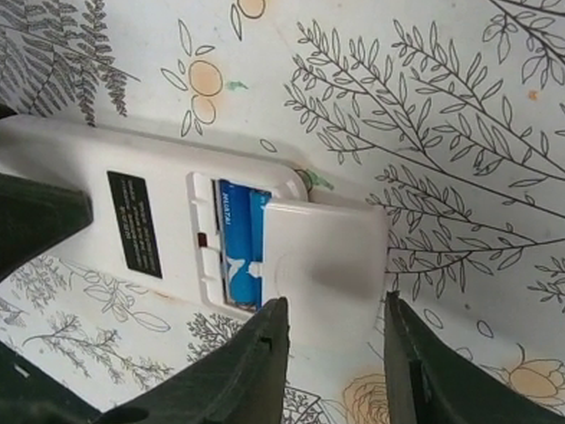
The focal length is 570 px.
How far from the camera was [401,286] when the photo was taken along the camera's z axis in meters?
0.165

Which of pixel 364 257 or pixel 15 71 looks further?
pixel 15 71

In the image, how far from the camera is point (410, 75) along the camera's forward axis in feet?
0.461

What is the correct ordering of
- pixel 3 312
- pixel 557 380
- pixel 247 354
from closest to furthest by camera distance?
pixel 247 354 < pixel 557 380 < pixel 3 312

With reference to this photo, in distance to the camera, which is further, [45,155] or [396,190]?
[45,155]

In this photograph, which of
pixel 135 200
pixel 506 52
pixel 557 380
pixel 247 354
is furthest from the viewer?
pixel 135 200

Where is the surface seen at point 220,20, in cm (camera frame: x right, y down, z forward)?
(-1.7, -5.4, 16.6)

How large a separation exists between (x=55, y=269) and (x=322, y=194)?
0.154 metres

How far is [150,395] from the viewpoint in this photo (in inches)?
3.41

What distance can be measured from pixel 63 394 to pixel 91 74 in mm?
195

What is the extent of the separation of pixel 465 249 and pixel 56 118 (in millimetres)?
160

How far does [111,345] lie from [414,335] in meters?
0.191

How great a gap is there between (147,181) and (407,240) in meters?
0.083

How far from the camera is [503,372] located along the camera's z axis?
0.157 metres

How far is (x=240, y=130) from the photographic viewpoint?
0.177 meters

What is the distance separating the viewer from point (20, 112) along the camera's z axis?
236mm

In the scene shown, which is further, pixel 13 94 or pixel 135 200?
pixel 13 94

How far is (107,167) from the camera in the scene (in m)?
0.190

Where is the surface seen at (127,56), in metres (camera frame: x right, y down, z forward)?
(-0.050, -0.050, 0.192)

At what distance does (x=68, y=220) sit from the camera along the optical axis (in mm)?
194

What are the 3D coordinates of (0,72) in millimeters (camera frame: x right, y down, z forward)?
(-108, -54, 232)

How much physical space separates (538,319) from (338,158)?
0.071 m

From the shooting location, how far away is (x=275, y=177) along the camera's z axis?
16.1cm
